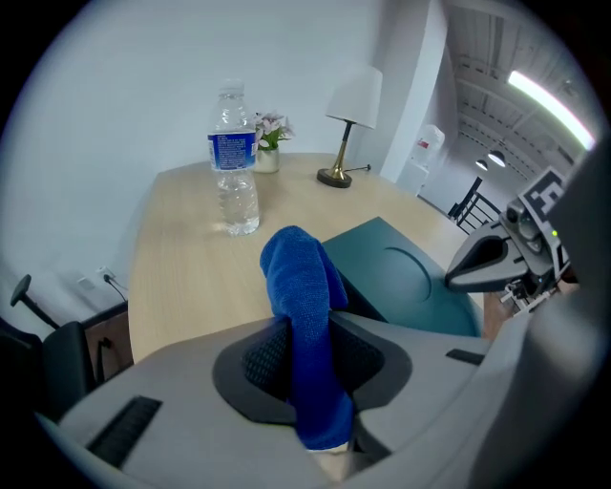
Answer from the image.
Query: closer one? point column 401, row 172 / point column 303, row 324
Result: Point column 303, row 324
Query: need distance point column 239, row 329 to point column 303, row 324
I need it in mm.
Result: 41 mm
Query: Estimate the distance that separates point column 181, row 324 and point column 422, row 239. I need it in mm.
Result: 535 mm
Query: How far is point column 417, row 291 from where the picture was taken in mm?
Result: 137 mm
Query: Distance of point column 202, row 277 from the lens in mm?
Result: 177 mm
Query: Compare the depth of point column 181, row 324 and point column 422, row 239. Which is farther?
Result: Point column 422, row 239
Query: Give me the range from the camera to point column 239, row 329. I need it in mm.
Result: 76 mm
